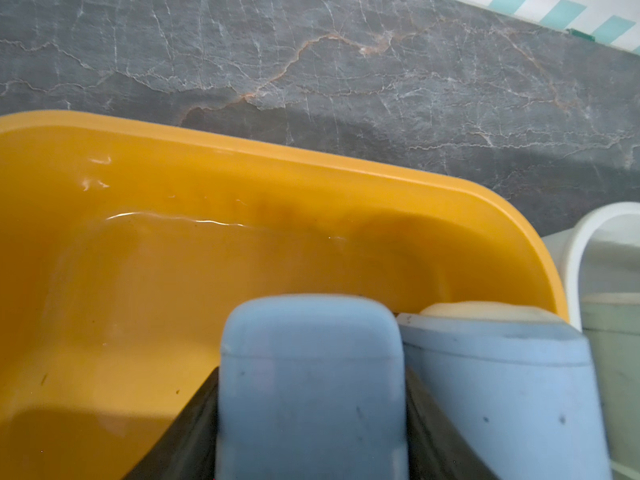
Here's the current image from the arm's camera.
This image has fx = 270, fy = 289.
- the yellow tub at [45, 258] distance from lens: 12.5 cm.
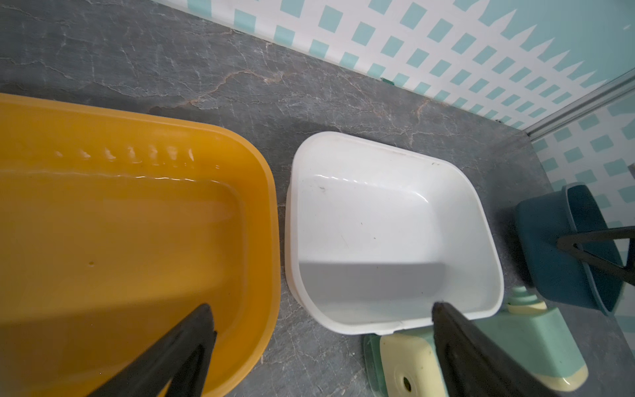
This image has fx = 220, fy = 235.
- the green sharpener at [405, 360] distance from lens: 16.8 cm.
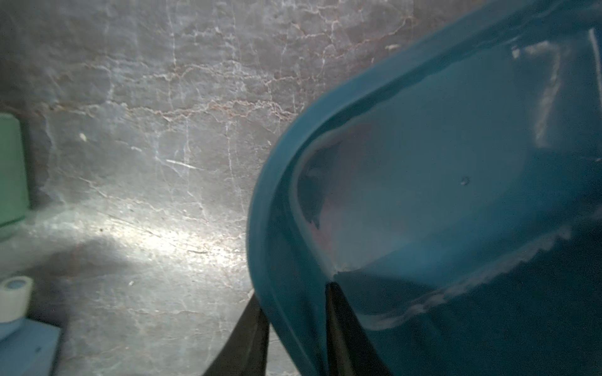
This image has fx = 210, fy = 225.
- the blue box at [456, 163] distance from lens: 13.2 cm.
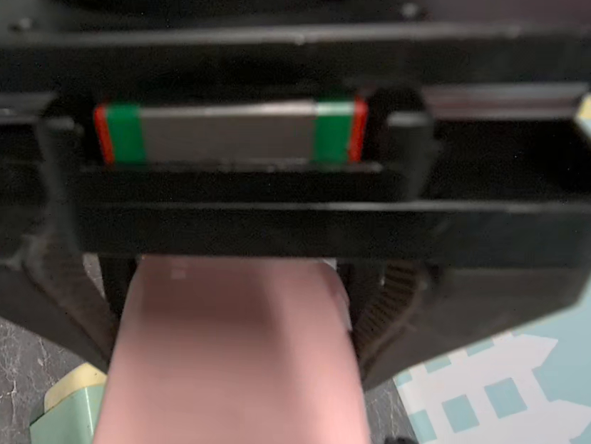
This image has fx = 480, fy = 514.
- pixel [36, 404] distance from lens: 28.0 cm.
